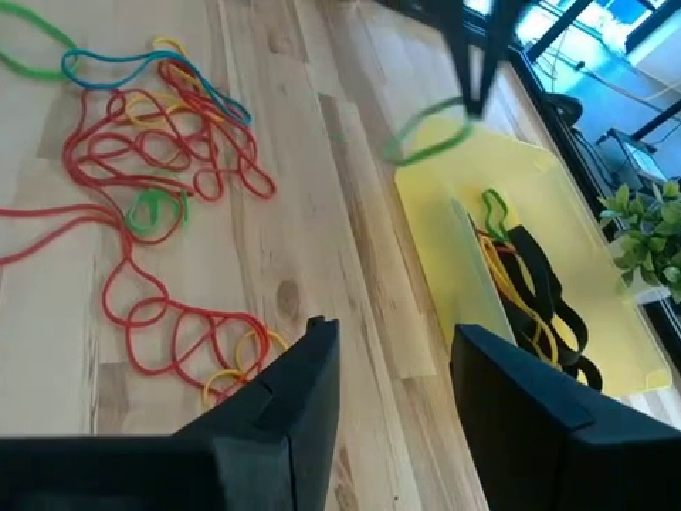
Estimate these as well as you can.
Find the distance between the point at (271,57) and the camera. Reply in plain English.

Close to 17.0 inches.

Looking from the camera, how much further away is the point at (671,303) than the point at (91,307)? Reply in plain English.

Around 11.7 inches deeper.

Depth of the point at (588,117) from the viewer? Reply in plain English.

132.3 inches from the camera.

